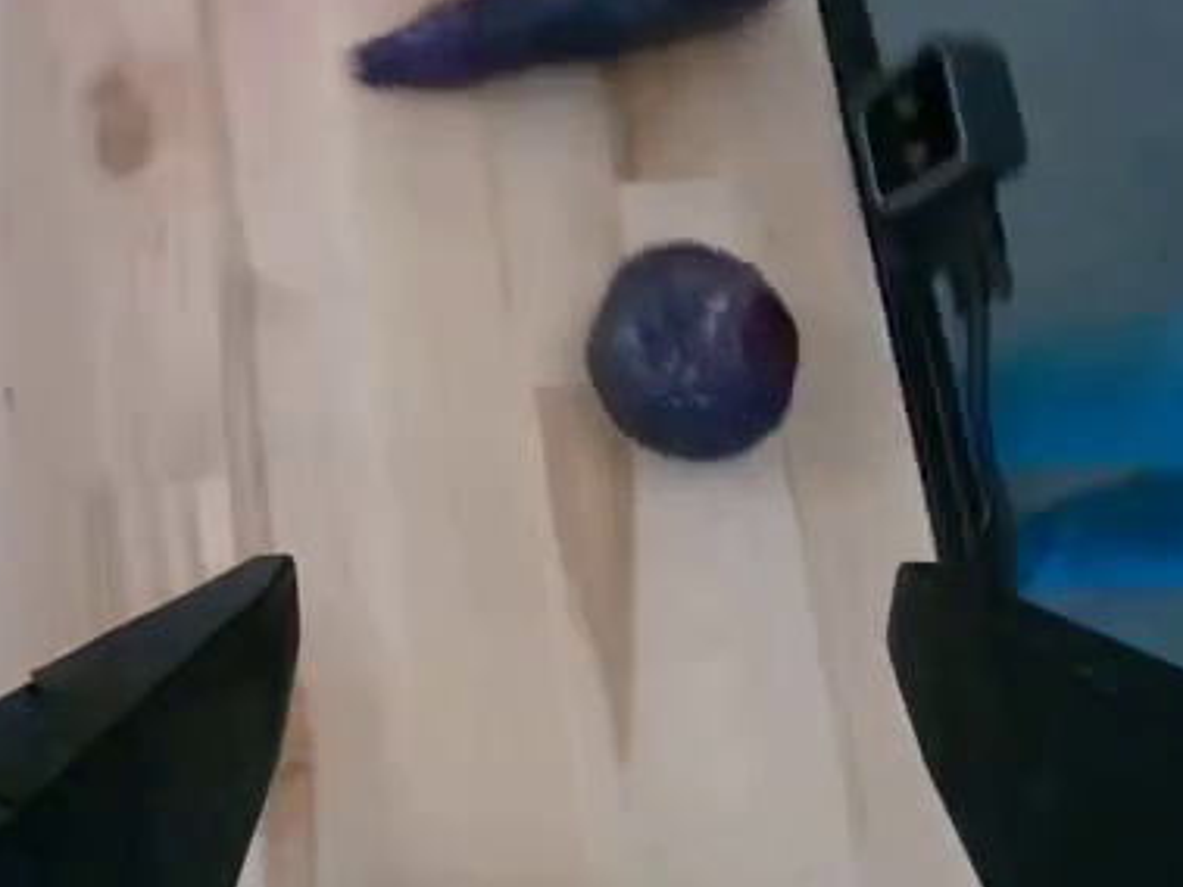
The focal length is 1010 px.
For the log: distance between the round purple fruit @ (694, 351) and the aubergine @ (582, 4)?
12.6 centimeters

